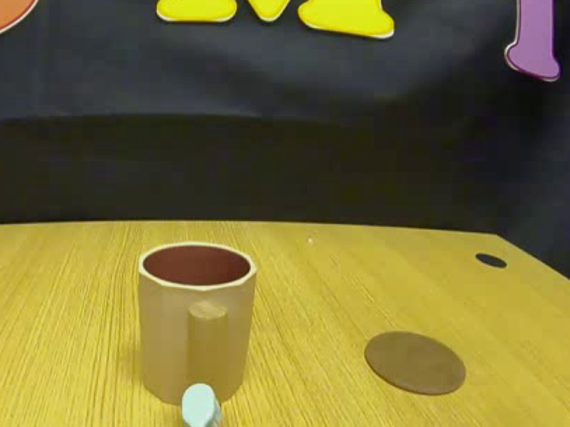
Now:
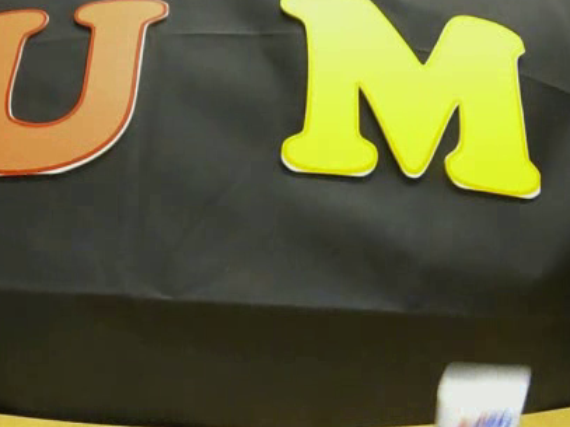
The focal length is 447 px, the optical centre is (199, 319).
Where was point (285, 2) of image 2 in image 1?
out of view
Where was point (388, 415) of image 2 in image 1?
[264, 209]
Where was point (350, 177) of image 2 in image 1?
[214, 22]
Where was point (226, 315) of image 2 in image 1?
[112, 129]
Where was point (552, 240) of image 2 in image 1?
[407, 71]
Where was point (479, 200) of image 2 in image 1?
[332, 38]
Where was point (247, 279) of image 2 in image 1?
[127, 101]
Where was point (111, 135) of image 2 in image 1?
[23, 10]
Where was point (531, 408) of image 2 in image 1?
[413, 222]
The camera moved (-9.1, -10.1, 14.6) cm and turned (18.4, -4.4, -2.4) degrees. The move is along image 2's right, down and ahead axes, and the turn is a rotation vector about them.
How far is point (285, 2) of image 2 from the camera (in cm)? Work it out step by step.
Same point in image 1: out of view, so can't triangulate
Depth by eye ≈ 41.2 cm
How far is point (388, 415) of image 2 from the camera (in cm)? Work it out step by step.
Same point in image 1: (264, 209)
Lens distortion: too large to triangulate
Depth by eye ≈ 50.3 cm
